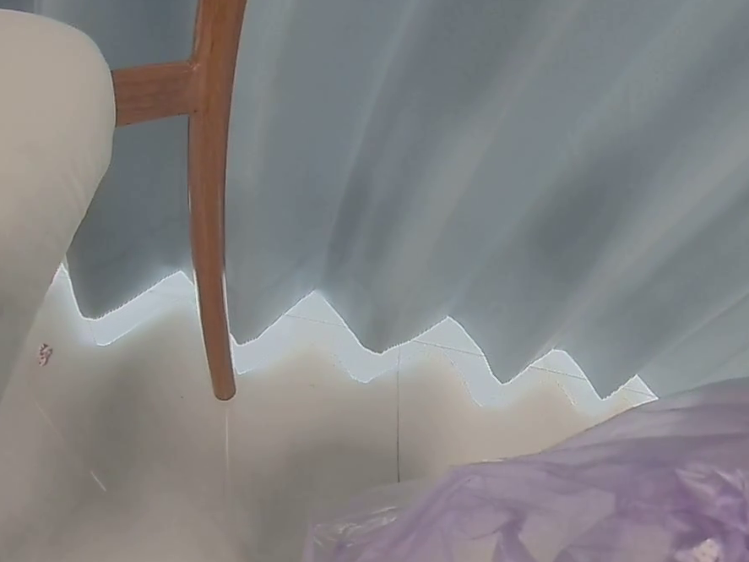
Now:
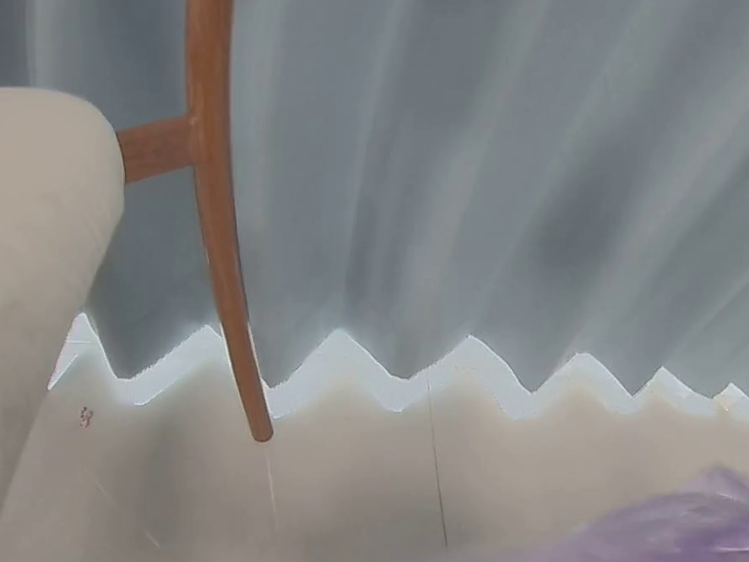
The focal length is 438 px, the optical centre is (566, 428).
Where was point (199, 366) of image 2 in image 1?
[167, 312]
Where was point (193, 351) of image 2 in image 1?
[163, 296]
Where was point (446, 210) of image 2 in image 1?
[444, 191]
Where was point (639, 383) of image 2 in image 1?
[610, 387]
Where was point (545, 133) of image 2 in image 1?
[557, 127]
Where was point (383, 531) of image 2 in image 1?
[337, 504]
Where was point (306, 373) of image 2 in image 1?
[276, 333]
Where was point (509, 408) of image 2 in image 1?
[477, 394]
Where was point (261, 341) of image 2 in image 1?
[234, 294]
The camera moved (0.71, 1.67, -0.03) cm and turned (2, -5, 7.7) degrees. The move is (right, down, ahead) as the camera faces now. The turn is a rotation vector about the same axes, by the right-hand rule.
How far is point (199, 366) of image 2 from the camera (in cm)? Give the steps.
In image 1: (167, 312)
Lens distortion: too large to triangulate
Depth ≈ 46.9 cm
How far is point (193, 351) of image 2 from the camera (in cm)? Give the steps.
In image 1: (163, 296)
Lens distortion: too large to triangulate
Depth ≈ 47.1 cm
